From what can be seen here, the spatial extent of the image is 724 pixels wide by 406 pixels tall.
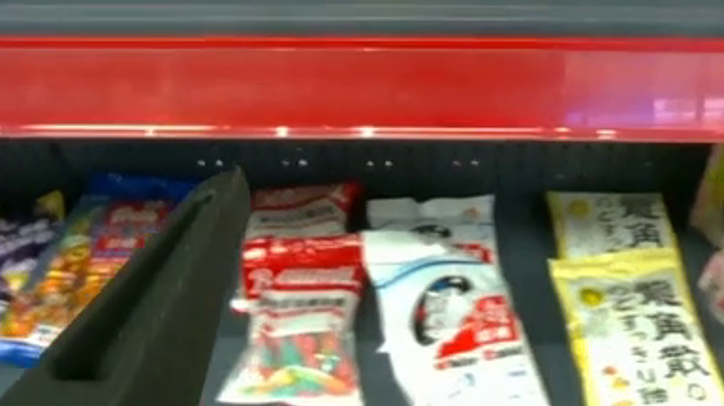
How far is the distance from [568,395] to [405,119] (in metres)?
0.337

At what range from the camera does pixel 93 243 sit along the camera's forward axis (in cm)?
58.3

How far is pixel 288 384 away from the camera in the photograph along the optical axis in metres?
0.485

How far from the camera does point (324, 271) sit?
534 millimetres

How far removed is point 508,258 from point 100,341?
500 millimetres

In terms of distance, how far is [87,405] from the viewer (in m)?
0.078

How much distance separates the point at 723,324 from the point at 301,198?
0.394m

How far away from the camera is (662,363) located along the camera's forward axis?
0.454 m

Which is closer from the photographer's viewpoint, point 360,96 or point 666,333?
point 360,96

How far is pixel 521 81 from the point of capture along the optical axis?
0.207 meters

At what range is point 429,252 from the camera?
0.495 metres

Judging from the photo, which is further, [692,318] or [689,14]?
[692,318]

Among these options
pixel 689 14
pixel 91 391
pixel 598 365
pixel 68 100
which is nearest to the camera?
pixel 91 391

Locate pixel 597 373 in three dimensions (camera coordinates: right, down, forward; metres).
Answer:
(0.182, 0.132, 0.458)

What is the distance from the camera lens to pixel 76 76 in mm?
231

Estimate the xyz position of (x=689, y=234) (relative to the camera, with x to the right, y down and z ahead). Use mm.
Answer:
(312, 30, 556)

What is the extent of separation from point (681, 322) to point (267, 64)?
41.4 cm

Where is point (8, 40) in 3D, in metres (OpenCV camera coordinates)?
(-0.119, -0.055, 0.231)

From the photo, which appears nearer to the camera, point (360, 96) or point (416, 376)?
point (360, 96)

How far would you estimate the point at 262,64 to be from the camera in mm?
219

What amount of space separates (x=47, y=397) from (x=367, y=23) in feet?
0.529

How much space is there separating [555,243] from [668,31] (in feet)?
1.270

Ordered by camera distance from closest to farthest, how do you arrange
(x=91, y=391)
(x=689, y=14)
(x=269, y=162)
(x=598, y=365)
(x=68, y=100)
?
(x=91, y=391) → (x=689, y=14) → (x=68, y=100) → (x=598, y=365) → (x=269, y=162)
